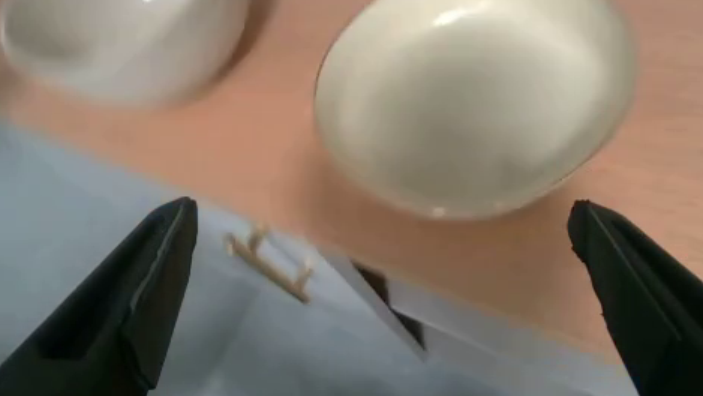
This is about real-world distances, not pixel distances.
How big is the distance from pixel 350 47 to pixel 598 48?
4.49 inches

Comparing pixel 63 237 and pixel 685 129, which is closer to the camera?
pixel 685 129

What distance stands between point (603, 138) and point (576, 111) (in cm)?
2.5

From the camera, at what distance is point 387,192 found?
0.685 ft

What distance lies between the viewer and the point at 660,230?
188 millimetres

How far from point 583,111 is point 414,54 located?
0.287 feet

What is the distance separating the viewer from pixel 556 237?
0.644 ft

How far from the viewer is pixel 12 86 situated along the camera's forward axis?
0.33 metres

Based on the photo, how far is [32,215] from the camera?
607mm

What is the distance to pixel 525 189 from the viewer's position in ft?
0.66

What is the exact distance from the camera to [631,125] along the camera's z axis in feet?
0.70

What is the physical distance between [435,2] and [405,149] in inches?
3.02

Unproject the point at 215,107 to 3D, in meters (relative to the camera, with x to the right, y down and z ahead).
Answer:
(-0.077, -0.050, 0.277)

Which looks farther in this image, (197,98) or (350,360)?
(350,360)

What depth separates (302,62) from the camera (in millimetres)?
278

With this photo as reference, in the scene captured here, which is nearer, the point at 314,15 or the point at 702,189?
the point at 702,189

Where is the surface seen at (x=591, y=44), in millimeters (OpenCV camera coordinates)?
(109, -70, 226)

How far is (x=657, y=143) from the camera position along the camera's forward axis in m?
0.21

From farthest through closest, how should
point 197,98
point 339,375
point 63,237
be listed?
point 339,375 > point 63,237 > point 197,98

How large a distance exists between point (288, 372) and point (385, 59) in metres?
0.88

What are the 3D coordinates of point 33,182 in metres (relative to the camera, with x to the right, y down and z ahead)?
(-0.389, -0.019, 0.596)

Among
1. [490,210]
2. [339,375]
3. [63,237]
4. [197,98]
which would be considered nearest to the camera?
[490,210]

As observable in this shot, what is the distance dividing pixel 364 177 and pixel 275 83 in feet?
0.31
